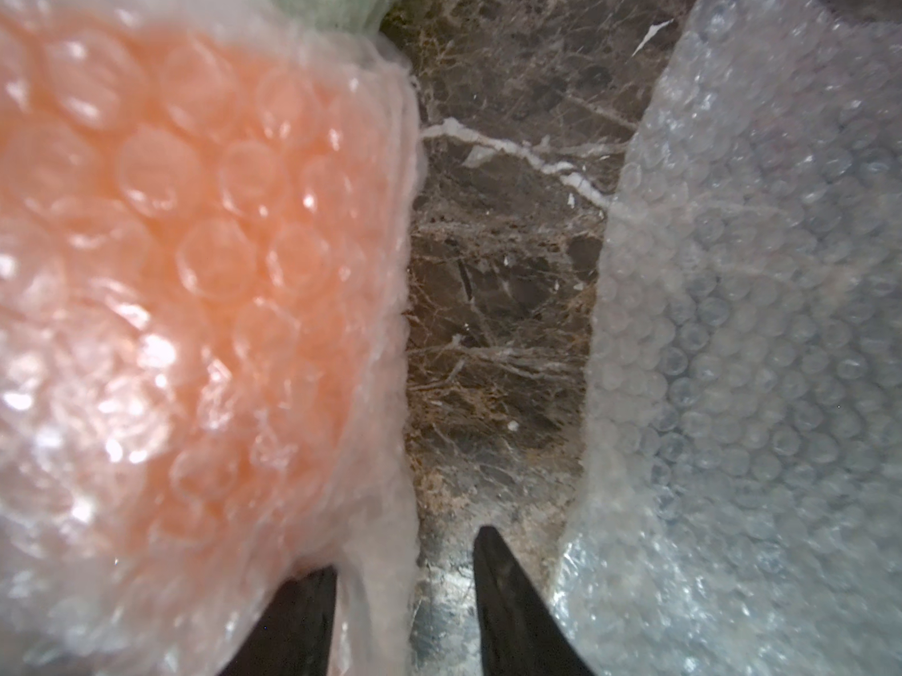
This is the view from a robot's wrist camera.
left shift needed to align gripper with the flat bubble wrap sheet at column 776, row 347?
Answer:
No.
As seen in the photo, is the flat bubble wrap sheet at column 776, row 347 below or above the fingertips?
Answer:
Above.
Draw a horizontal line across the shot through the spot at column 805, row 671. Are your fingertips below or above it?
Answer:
Above.
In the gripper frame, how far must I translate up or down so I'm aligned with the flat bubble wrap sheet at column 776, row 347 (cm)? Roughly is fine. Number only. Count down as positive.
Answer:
-2
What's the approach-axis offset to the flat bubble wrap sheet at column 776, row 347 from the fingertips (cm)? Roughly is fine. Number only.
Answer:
6
